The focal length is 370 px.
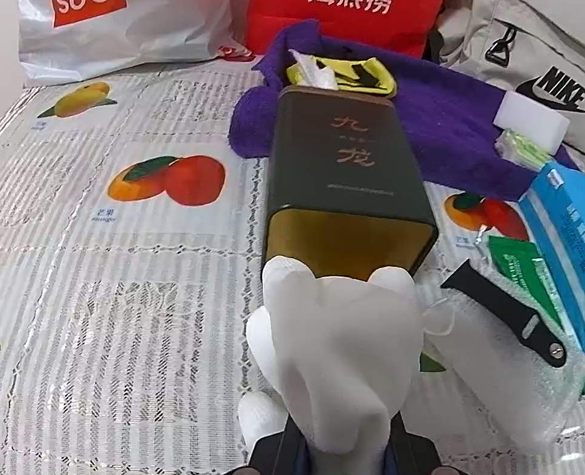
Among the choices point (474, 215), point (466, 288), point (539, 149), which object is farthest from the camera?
point (539, 149)

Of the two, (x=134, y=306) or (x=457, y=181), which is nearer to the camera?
(x=134, y=306)

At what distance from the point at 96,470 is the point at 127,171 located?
19.7cm

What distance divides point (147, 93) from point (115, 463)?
1.048 ft

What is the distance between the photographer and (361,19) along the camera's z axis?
392 millimetres

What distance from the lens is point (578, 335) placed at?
196 millimetres

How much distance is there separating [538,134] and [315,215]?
0.334 meters

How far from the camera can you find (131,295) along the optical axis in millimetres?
184

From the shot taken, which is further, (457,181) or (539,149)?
(539,149)

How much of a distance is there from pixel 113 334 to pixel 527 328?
0.232 meters

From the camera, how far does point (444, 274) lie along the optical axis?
8.75 inches

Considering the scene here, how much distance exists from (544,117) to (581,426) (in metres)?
0.326

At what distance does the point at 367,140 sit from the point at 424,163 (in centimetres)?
10.1

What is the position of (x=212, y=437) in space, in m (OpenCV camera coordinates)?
(-0.037, 0.084, 0.141)

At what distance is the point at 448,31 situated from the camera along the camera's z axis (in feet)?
1.354

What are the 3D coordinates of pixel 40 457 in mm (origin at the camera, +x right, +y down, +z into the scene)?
(-123, 91, 120)

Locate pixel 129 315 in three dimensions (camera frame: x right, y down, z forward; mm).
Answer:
(-85, 36, 176)

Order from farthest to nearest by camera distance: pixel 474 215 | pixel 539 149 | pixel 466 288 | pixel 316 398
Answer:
pixel 539 149 → pixel 474 215 → pixel 466 288 → pixel 316 398

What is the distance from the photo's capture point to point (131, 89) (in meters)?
0.333

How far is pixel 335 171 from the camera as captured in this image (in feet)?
0.562

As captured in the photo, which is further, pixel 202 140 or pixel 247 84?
pixel 247 84

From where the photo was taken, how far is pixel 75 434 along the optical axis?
131 mm

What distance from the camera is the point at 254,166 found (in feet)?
0.870
